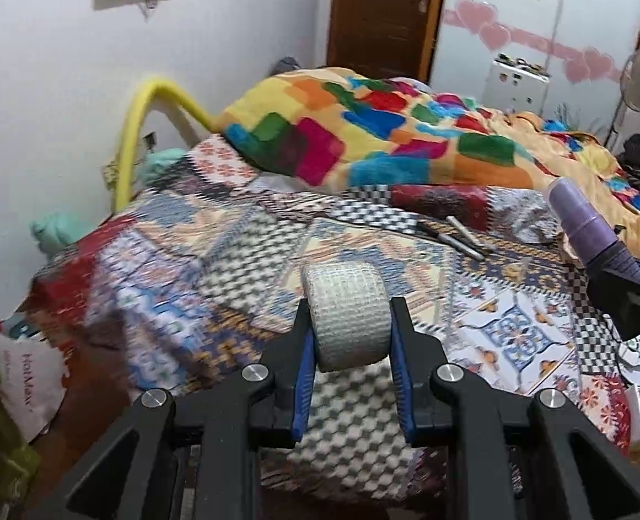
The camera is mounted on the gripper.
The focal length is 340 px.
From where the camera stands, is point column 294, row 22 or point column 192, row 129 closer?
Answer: Point column 192, row 129
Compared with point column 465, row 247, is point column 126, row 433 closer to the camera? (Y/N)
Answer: Y
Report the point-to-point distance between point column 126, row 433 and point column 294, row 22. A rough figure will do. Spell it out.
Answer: Two hundred seventy-one centimetres
